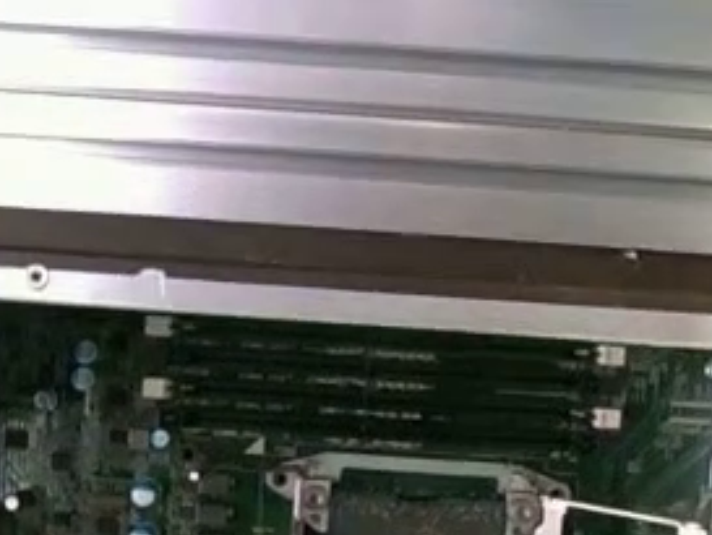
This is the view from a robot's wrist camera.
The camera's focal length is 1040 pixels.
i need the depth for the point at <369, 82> About 0.381 meters from the camera.
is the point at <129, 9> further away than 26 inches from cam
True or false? False.
